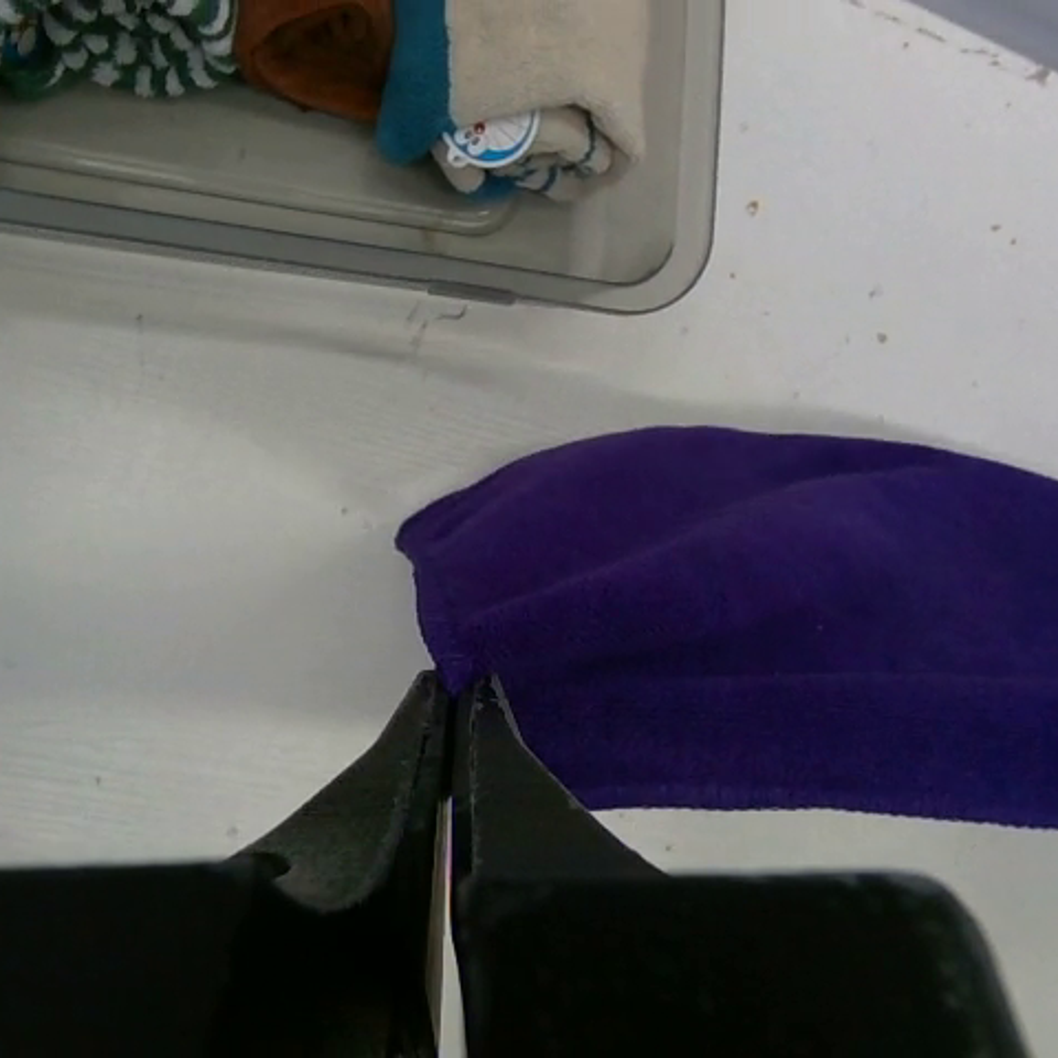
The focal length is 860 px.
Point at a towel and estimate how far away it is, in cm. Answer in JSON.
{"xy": [519, 93], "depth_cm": 34.3}
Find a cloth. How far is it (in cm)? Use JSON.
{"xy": [316, 54], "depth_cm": 36.0}
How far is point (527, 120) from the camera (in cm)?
35.0
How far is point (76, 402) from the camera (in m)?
0.37
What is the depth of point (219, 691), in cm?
38.5
